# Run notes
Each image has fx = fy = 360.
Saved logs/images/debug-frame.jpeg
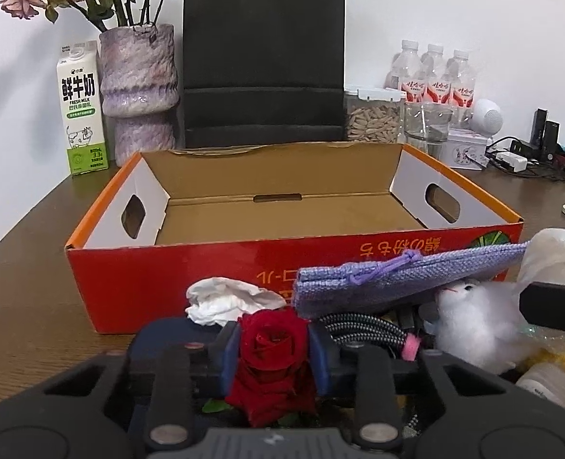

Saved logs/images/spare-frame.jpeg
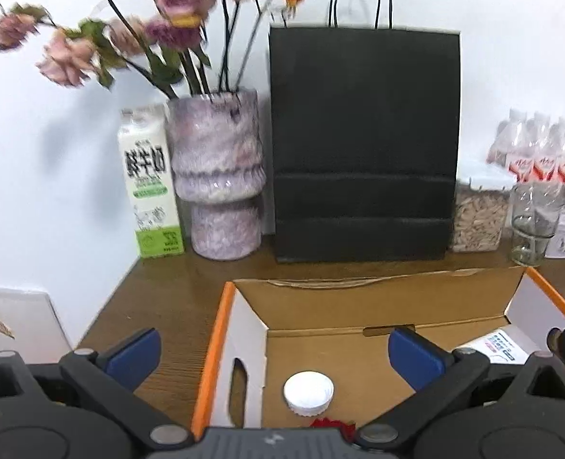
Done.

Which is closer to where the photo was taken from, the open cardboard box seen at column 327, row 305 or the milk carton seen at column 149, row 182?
The open cardboard box is closer.
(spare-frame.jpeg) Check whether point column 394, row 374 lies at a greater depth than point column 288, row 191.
no
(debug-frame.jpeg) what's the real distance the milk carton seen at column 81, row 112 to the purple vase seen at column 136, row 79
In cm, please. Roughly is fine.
13 centimeters
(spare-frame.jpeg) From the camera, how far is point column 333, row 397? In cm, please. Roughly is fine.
I'd estimate 29 centimeters.
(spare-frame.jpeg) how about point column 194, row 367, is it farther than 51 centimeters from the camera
no
